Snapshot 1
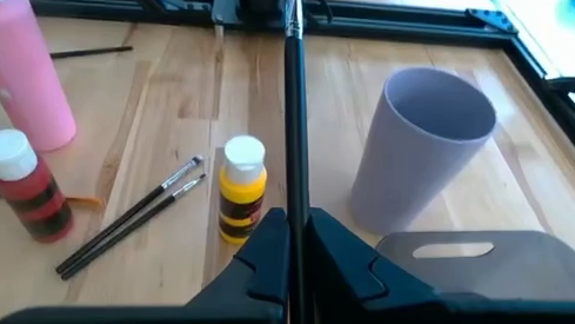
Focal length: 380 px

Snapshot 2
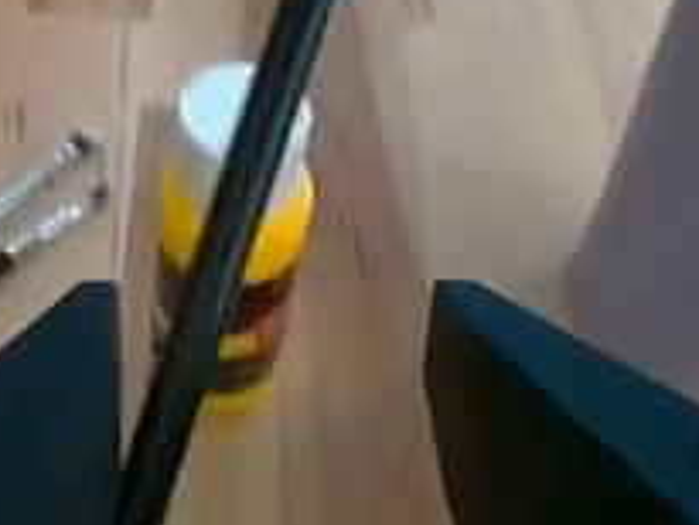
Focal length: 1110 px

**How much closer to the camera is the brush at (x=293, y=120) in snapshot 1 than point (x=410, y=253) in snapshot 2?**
21.8 cm

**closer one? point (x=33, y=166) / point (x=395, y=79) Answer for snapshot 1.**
Point (x=33, y=166)

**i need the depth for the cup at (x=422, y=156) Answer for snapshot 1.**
Around 25.2 cm

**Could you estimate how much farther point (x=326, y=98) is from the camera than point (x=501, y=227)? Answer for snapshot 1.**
Around 8.7 cm

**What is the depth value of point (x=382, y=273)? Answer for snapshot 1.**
Around 6.8 cm

